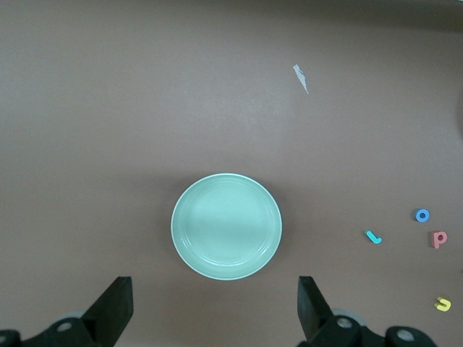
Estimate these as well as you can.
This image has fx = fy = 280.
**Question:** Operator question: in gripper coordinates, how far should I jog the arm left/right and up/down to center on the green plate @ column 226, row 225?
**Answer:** 0.5 cm left / 6.1 cm down

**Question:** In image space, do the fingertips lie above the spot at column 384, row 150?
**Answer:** no

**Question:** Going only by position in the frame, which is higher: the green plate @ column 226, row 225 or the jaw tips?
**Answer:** the green plate @ column 226, row 225

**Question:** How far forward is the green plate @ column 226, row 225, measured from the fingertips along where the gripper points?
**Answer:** 35.5 cm

